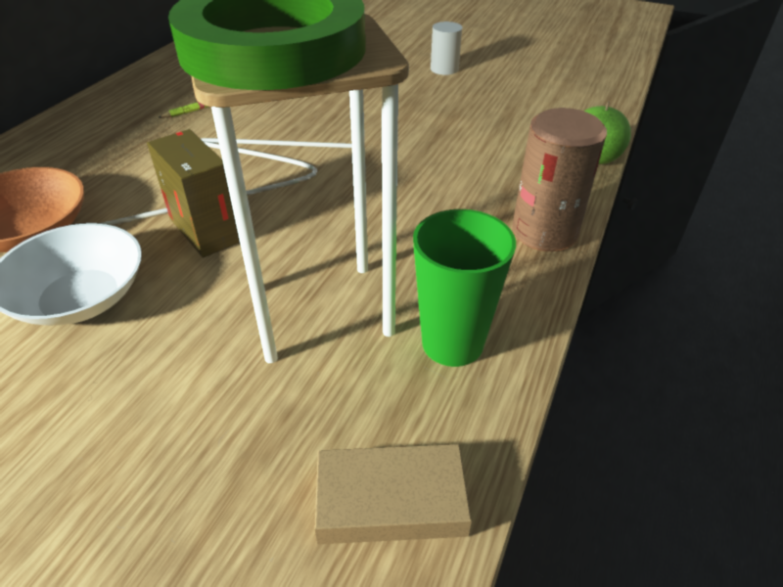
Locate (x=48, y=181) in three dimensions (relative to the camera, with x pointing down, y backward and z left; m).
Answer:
(-0.118, -0.638, 0.362)

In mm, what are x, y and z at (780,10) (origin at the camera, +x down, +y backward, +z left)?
(-1564, -3332, -2147)

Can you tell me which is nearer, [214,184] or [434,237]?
[434,237]

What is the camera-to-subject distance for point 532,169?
543 mm

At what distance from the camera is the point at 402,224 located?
62.4 centimetres

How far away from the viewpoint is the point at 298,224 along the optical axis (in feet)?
2.042

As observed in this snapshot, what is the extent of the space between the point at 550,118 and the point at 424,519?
358 mm

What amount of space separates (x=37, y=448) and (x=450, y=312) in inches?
12.21

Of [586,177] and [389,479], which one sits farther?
[586,177]

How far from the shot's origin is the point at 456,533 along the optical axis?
0.380m

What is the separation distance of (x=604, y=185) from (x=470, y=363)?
314mm

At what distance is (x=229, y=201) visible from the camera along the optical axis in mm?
564

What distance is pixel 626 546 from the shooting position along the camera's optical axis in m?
1.158

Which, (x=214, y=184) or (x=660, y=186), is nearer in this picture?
(x=214, y=184)

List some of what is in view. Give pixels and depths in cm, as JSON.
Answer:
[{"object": "bowl", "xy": [68, 274], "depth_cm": 55.9}]

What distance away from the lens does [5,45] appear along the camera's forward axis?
2.490 ft

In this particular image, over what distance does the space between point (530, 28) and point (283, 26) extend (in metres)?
0.748

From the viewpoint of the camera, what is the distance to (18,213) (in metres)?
0.627
